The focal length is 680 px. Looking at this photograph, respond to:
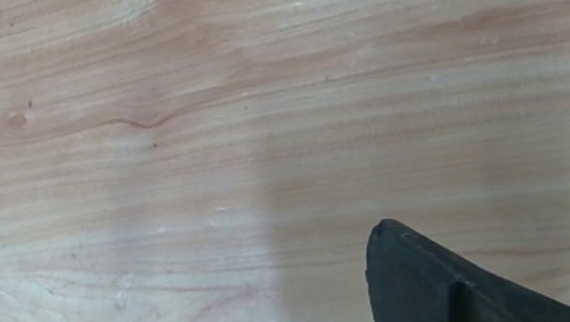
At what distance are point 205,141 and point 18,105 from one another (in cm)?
8.4

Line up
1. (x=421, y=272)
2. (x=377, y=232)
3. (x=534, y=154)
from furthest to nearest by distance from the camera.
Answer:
(x=534, y=154) > (x=377, y=232) > (x=421, y=272)

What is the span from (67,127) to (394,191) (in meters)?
0.12

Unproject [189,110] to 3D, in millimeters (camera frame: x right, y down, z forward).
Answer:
(-34, -18, 234)

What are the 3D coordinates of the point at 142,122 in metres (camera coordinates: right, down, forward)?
(-0.052, -0.014, 0.239)

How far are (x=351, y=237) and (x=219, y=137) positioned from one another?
55 millimetres

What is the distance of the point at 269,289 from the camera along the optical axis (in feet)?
0.72

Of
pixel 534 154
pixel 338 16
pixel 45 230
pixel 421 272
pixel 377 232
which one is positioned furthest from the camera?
pixel 45 230

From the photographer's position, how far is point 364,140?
21.5 cm

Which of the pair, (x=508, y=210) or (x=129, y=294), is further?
(x=129, y=294)

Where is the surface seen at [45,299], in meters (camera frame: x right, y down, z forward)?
(-0.090, 0.052, 0.246)

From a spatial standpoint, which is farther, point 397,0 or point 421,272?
point 397,0

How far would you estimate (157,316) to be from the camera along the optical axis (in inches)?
9.10

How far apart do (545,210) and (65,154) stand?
0.16m

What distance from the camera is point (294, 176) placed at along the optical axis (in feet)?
0.72

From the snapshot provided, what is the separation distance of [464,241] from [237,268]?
70 millimetres

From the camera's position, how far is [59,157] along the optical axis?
250 mm

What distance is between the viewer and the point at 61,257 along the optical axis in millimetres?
245

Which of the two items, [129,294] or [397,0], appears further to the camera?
[129,294]

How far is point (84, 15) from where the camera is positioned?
9.91 inches

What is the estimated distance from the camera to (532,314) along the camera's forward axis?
94 mm

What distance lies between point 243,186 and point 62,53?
0.09m

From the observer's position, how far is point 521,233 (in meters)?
0.20
